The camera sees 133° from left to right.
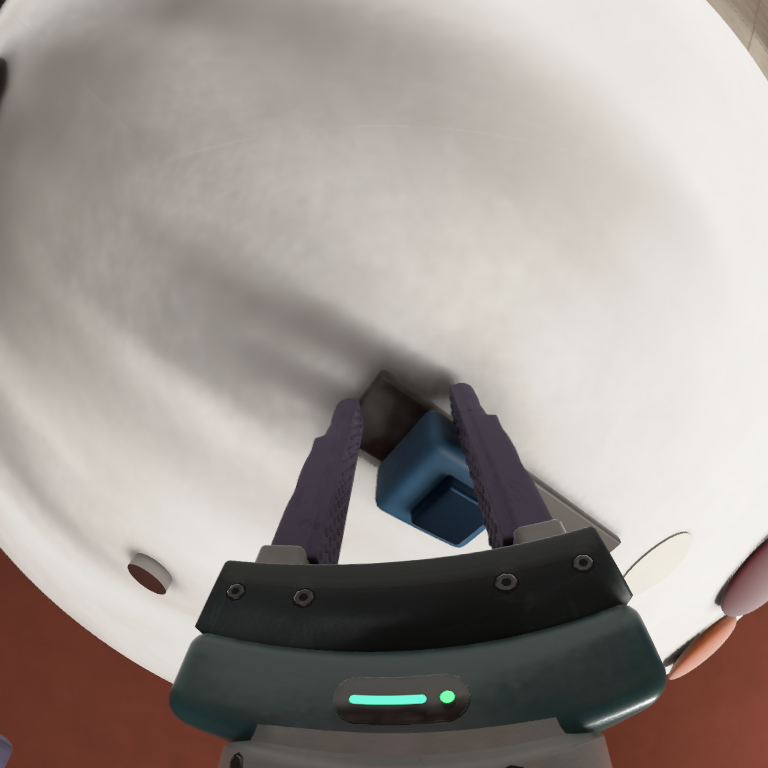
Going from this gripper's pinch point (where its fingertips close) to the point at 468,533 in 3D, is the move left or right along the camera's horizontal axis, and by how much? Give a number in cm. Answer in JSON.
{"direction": "right", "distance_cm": 2.9}

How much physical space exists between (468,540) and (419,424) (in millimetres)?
68

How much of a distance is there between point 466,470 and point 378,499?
0.142ft

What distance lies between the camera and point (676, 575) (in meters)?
0.26

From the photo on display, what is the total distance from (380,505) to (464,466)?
44 mm

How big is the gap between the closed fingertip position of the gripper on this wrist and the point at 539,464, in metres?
0.10

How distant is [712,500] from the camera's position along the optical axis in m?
0.21

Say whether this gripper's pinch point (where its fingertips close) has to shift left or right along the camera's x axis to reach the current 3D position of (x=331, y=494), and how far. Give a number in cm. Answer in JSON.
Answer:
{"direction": "left", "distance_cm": 2.7}

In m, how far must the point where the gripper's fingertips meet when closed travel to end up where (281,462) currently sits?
0.09

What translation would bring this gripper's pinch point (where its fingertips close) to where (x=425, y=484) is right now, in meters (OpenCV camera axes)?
(0.007, 0.034, -0.026)

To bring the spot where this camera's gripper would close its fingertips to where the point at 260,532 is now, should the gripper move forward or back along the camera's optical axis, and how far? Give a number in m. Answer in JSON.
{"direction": "forward", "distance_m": 0.056}

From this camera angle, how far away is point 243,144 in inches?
5.09

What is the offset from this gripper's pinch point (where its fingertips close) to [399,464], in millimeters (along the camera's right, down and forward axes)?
(-4, 26, -17)

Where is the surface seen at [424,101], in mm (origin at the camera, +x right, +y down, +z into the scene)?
(20, -140, 120)

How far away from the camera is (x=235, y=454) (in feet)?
0.65

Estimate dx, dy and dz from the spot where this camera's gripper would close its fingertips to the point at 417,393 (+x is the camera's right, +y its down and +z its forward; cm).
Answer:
(0.6, -0.6, 0.4)

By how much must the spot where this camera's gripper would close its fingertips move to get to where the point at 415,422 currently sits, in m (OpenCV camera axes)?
(0.006, 0.009, 0.005)

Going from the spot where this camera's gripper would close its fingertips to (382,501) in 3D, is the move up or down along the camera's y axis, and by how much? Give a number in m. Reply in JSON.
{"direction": "down", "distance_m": 0.044}

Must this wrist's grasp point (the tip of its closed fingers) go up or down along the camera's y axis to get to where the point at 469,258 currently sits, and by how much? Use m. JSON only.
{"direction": "up", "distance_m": 0.073}

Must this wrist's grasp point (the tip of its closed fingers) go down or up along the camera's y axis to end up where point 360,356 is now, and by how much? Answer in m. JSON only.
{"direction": "up", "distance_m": 0.025}
